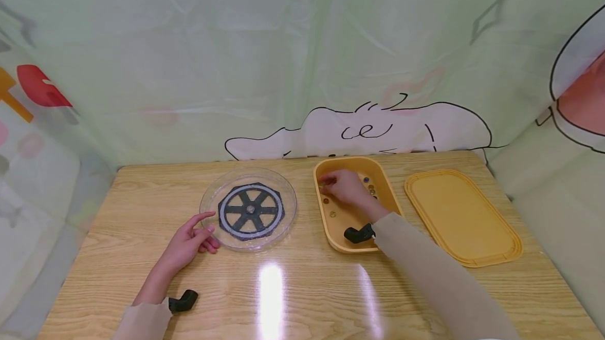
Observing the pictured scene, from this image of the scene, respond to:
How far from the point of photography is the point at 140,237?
54.7 cm

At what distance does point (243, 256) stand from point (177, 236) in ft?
0.480

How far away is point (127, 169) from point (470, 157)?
956 millimetres

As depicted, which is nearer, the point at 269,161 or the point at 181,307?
the point at 181,307

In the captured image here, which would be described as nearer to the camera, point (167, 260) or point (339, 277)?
point (167, 260)

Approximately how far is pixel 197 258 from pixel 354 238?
1.107 feet

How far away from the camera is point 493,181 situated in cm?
66.8

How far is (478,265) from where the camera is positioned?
1.757 ft

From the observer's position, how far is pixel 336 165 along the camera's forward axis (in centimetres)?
61.2

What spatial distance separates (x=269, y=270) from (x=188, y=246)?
17.4 cm

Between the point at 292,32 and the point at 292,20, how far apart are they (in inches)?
0.69

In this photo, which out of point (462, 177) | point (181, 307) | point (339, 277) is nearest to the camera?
point (181, 307)

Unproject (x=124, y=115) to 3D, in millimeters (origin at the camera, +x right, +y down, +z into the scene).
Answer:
(-374, -127, 480)

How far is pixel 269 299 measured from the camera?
1.573ft

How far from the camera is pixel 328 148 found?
2.192ft

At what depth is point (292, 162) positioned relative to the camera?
0.694m

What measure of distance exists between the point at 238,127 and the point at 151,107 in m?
0.184

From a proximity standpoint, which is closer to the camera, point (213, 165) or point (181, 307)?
point (181, 307)

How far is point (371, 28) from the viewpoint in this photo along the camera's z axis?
1.230 feet

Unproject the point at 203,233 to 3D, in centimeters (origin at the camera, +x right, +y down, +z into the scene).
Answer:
(-20.7, 14.7, 49.8)

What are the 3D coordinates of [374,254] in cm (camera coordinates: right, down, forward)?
(14.8, 19.6, 53.6)

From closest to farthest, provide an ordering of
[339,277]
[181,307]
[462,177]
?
1. [181,307]
2. [339,277]
3. [462,177]

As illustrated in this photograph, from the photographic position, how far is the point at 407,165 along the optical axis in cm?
68.5
